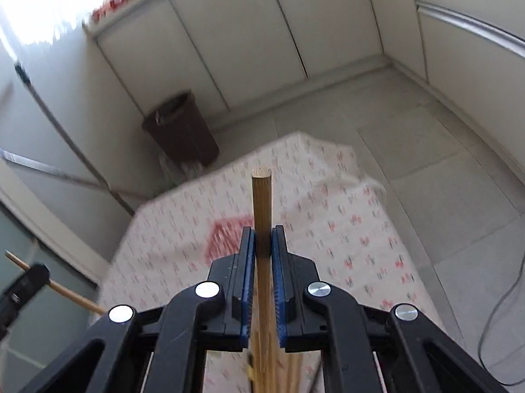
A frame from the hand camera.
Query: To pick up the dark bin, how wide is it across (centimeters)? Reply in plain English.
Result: About 21.5 centimeters, judging by the image.
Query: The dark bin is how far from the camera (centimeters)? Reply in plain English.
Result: Looks like 104.3 centimeters.
